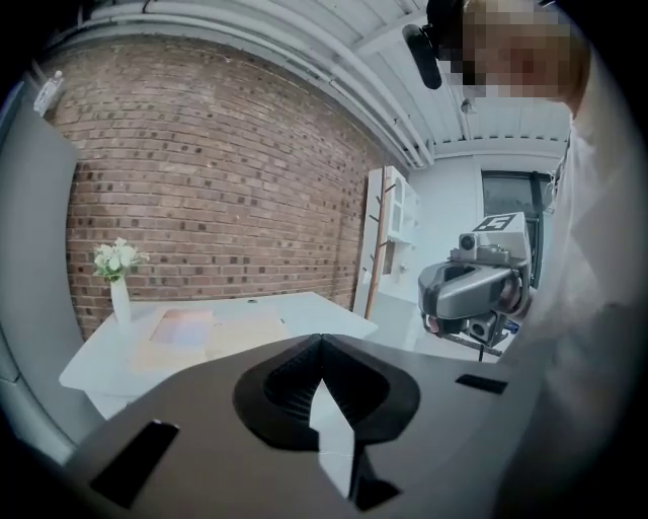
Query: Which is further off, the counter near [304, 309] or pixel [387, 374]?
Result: the counter near [304, 309]
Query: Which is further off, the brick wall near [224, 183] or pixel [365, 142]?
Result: pixel [365, 142]
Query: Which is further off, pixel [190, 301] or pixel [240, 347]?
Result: pixel [190, 301]
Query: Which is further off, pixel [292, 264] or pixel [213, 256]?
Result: pixel [292, 264]
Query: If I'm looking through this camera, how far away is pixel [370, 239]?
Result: about 141.3 cm
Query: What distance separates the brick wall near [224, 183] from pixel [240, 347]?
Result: about 82.2 cm
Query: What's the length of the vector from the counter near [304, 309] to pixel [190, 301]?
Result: about 64.4 cm
